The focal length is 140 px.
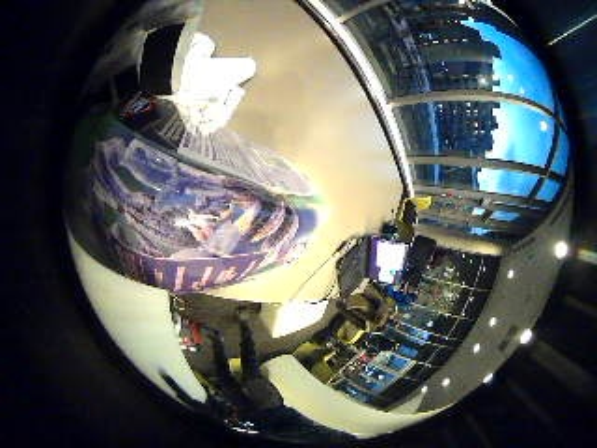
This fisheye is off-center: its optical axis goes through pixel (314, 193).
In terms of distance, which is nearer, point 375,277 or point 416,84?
point 375,277

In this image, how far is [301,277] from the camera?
43.8cm

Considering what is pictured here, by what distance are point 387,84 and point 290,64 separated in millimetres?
2100

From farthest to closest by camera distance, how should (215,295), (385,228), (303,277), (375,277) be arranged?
(385,228)
(375,277)
(303,277)
(215,295)

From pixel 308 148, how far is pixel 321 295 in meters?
0.614

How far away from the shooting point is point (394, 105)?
1.615 meters

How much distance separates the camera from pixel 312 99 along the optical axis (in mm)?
397

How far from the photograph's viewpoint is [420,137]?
8.289 ft

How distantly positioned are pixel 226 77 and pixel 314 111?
268 mm

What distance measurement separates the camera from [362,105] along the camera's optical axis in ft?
1.915

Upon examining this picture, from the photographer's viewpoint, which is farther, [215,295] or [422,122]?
[422,122]

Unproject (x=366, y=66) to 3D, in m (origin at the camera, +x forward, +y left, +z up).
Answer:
(1.241, -0.563, 1.395)

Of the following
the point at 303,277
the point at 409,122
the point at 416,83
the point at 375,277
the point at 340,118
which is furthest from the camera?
the point at 409,122

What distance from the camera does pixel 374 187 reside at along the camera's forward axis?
74.4 centimetres

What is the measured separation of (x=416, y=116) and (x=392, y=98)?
1227 millimetres

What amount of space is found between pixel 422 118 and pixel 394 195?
2394 millimetres

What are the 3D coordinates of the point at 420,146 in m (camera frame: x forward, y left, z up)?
(2.586, -2.263, 0.890)

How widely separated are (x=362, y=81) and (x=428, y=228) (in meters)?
5.032

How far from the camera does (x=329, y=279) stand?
0.549 meters

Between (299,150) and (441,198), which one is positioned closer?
(299,150)

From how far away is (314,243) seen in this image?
0.466 metres

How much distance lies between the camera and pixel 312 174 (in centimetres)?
43.3

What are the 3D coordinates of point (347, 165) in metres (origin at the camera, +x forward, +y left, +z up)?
(0.553, -0.121, 0.088)
